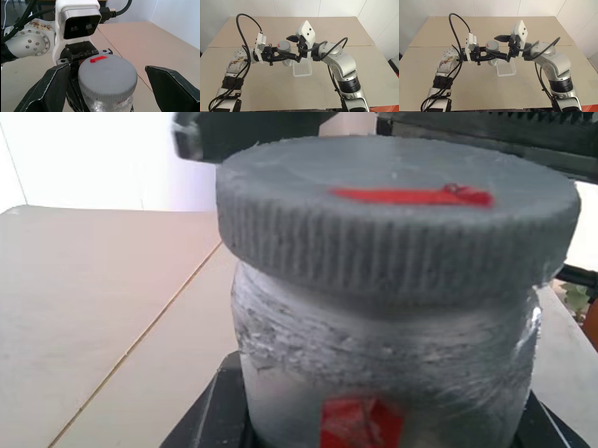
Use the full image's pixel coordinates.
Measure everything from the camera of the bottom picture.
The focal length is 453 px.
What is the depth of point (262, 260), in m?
0.05
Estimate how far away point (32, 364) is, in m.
0.35
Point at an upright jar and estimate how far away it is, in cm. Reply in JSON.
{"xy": [387, 430], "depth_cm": 5.5}
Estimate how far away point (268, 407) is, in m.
0.06
